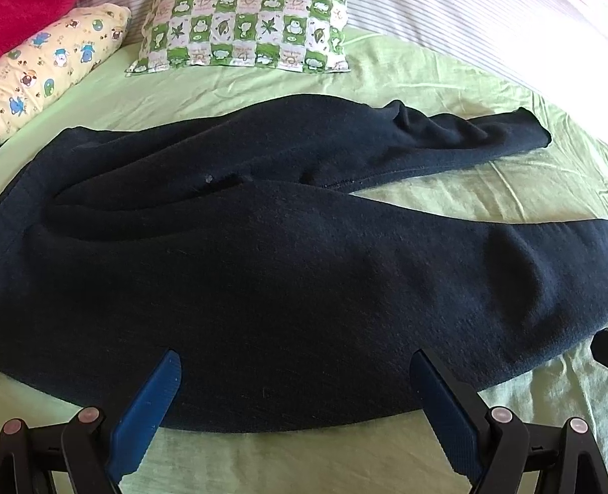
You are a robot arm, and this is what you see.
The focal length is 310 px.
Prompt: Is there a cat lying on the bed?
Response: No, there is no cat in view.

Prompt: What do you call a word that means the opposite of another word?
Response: A word with the opposite meaning is called an antonym.

Prompt: Depth estimate for the green bed sheet near (300, 488), please.
Response: 9.4 centimeters

Prompt: Tell me the distance between the camera and the green checked pillow near (250, 17).
Response: 36.5 centimeters

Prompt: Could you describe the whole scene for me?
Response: A dark garment, which looks like a pair of trousers, is spread out across a pale green sheet on a bed. Patterned pillows or cushions sit toward the back, with a striped fabric beyond them. Two dark gripper fingers with blue pads reach in from the bottom of the view.

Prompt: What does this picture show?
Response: It shows a dark piece of clothing laid out on a bed, with a two-part gripper in the foreground.

